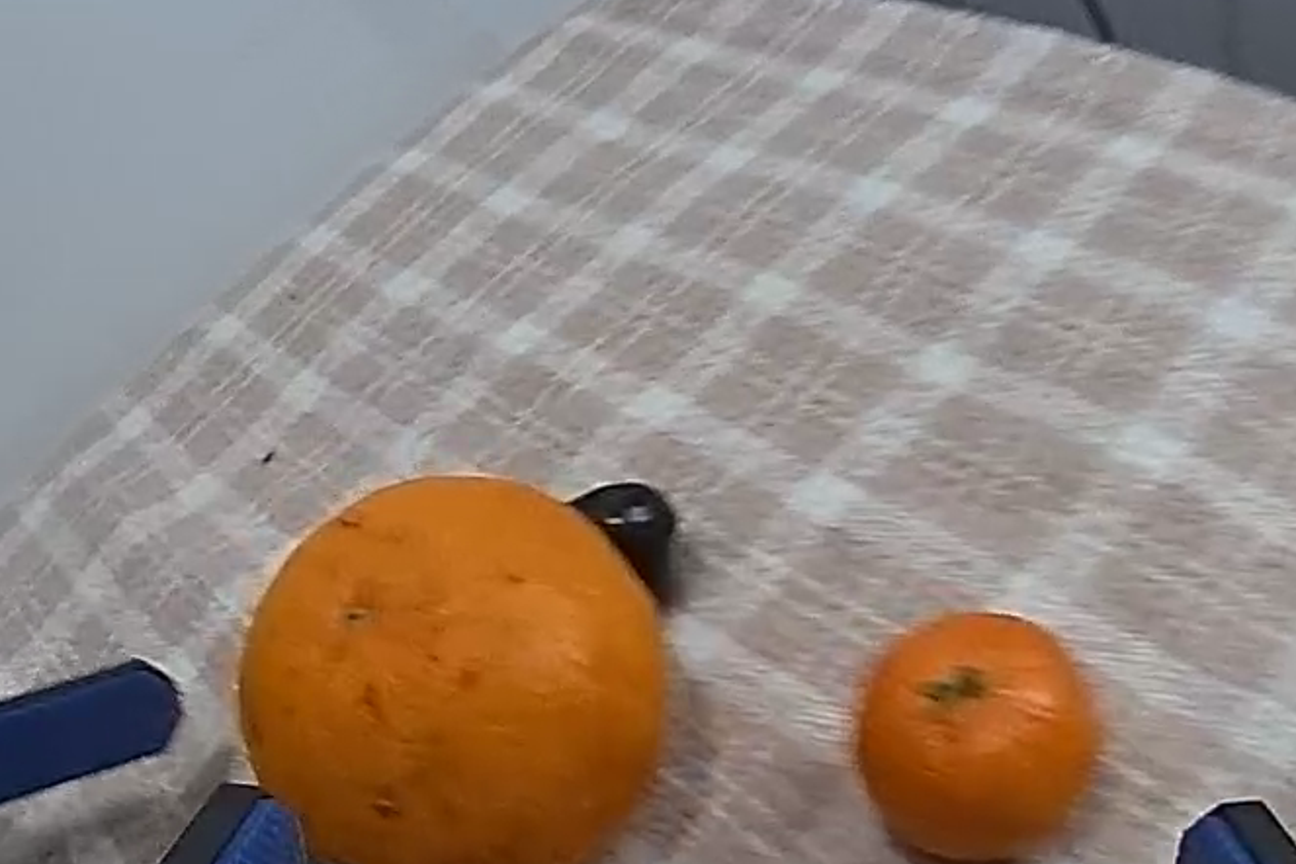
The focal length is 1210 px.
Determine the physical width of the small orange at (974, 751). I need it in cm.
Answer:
3.5
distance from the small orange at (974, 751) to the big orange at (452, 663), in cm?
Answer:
7.5
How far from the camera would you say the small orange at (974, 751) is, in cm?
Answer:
16.1
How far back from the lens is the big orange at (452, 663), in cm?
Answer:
16.8
